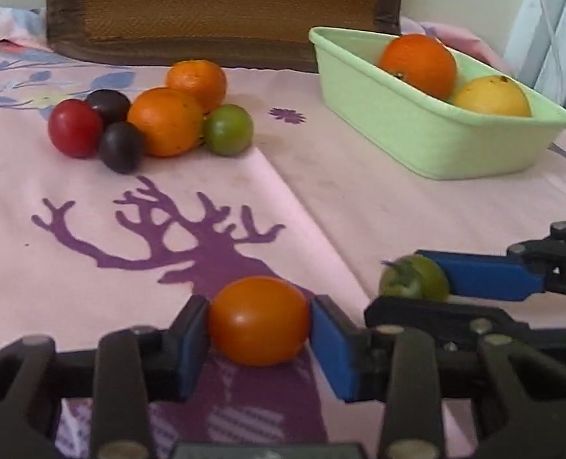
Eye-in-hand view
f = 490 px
Compute the depth of the surface at (564, 17) in camera coordinates. A rough figure will do. Don't use digits.
five hundred eighty-eight millimetres

What's the distance between the surface at (433, 137) and the surface at (252, 236)? A rough figure will do. Don't use digits.
one hundred twenty-nine millimetres

Of the surface at (433, 137) and the surface at (252, 236), which has the smaller depth?
the surface at (252, 236)

Determine whether the surface at (562, 415) is positioned at a distance of less than 46 millimetres from the camera. Reply YES or NO.
NO

Give me the direct distance from the surface at (562, 415) to the surface at (82, 243). A rough figure will do. Don't use digits.
one hundred seventy-nine millimetres

what depth is the surface at (37, 419) at
A rough figure will do. Don't use digits.
seventy-two millimetres

The surface at (31, 28): more than 700 millimetres from the lens or not? Reply YES or NO.
NO

